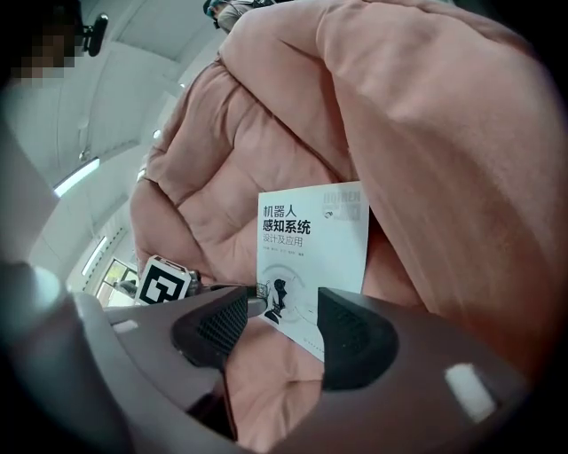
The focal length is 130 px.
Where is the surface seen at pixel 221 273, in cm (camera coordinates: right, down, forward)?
(-13.9, 11.8, 28.7)

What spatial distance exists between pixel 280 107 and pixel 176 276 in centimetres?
28.1

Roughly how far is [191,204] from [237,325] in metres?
0.31

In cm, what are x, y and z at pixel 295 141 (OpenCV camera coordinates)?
(2.3, -13.0, 19.5)

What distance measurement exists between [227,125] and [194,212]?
0.21 meters

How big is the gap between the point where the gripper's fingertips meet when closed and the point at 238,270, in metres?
0.20

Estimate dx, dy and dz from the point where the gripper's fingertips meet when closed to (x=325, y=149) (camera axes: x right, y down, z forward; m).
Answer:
(0.067, -0.153, 0.059)

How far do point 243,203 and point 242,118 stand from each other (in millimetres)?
165

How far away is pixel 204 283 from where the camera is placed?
0.29m

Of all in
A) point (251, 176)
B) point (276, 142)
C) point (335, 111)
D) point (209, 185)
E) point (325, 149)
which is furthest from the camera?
point (209, 185)

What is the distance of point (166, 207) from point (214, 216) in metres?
0.16

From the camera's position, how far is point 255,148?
218 millimetres

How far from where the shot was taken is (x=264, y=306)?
0.733 ft

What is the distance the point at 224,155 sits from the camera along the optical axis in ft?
0.85

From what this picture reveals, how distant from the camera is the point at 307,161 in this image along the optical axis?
0.20 metres

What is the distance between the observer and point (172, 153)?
24.3cm

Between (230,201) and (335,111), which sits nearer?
(335,111)

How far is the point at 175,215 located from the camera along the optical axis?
0.998ft

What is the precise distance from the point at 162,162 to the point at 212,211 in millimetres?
189

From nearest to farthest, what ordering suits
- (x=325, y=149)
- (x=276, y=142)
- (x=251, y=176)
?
1. (x=325, y=149)
2. (x=276, y=142)
3. (x=251, y=176)

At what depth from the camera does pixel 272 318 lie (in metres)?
0.23

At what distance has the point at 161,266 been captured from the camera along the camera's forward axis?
148 millimetres

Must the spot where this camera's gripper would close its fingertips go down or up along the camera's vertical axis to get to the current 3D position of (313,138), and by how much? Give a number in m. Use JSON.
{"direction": "up", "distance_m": 0.168}

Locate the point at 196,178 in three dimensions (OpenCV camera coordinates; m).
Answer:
(-0.198, -0.103, 0.277)

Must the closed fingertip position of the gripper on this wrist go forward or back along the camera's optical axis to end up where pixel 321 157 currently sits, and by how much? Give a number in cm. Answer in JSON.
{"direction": "forward", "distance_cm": 7.7}

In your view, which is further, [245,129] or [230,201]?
[230,201]

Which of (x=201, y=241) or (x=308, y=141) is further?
(x=201, y=241)
